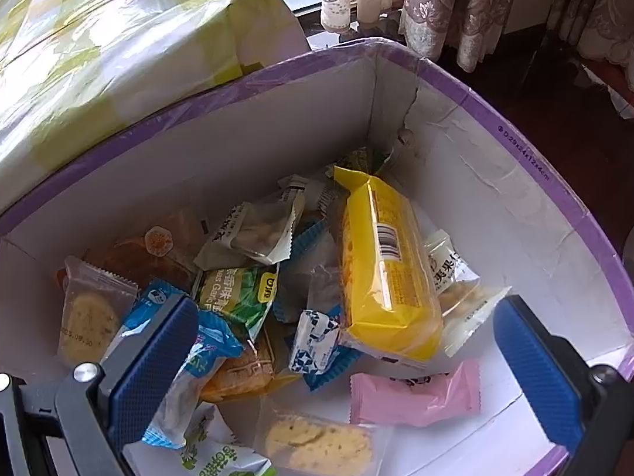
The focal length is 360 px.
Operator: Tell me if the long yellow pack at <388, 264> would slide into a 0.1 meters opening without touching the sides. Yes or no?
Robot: Yes.
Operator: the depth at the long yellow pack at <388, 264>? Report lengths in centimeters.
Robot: 18.6 centimeters.
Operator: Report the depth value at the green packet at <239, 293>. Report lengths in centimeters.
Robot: 19.5 centimeters.
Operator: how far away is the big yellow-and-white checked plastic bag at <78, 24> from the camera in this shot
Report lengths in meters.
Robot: 0.213 meters.
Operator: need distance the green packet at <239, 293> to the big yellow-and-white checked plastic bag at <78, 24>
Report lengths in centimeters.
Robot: 25.8 centimeters.
